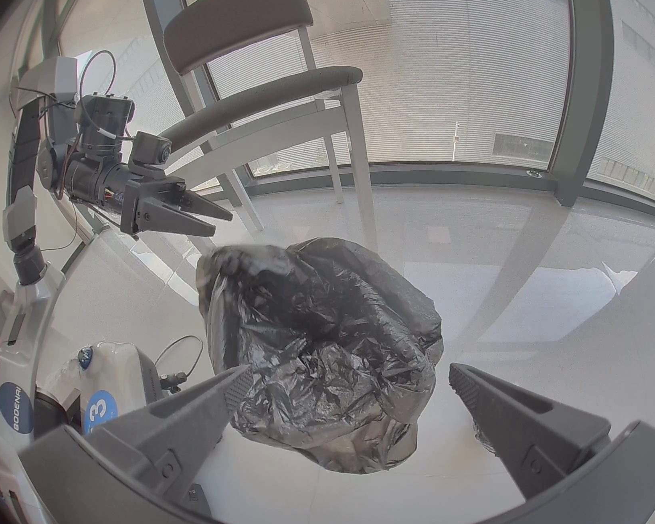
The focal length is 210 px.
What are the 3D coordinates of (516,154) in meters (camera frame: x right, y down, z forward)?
(0.742, -0.438, 0.562)

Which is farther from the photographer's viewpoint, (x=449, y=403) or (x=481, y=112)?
(x=481, y=112)

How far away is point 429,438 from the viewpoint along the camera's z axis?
0.265 m

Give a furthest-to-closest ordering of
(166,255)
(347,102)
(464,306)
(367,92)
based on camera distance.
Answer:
(166,255) → (367,92) → (464,306) → (347,102)

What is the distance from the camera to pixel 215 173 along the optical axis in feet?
0.973

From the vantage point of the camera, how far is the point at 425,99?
22.49 inches

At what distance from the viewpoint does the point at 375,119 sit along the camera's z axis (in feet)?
2.267

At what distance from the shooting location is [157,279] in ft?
2.575

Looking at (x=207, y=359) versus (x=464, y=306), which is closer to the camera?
(x=464, y=306)

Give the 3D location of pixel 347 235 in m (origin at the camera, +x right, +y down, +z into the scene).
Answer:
(0.065, -0.087, 0.675)

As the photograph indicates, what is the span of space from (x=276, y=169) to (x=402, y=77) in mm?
699

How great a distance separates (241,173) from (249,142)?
0.812 metres

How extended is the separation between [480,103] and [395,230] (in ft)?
1.912

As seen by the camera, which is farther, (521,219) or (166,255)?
(166,255)

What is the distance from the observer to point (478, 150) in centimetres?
62.8

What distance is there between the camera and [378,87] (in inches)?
23.33

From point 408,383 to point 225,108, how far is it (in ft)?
1.193

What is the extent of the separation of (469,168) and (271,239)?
0.822 metres

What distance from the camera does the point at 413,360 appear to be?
13.4 cm

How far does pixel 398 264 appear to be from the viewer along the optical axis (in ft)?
1.764

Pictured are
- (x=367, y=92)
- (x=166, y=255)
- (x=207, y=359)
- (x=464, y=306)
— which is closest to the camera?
(x=464, y=306)

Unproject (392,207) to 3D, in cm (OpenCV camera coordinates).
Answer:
(22.8, -19.7, 69.9)

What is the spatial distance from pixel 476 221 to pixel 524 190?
1.149ft
